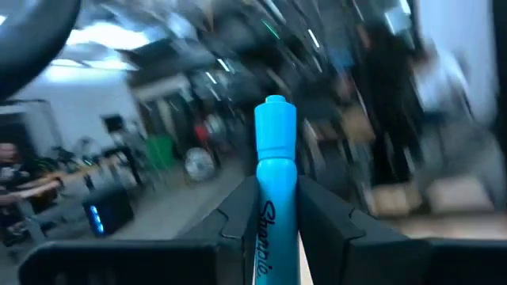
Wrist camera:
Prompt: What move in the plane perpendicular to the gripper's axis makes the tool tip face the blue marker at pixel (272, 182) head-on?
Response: 4 millimetres to the left; 10 millimetres up

